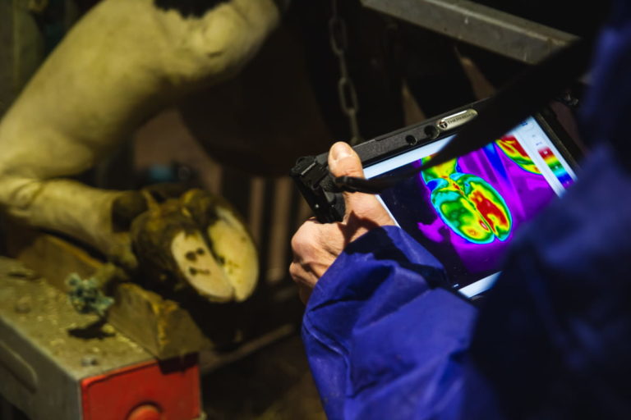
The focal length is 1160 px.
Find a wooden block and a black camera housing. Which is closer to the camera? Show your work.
Wooden block: pixel (130, 298), depth ≈ 142.4 cm
Black camera housing: pixel (403, 143), depth ≈ 101.8 cm
Depths: 101.8 < 142.4
Answer: black camera housing
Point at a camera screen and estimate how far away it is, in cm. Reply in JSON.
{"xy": [476, 199], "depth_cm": 103.9}
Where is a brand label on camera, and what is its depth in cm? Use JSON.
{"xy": [456, 120], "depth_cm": 103.1}
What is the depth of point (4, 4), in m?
1.623
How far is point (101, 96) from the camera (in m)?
1.445
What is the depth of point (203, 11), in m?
1.364
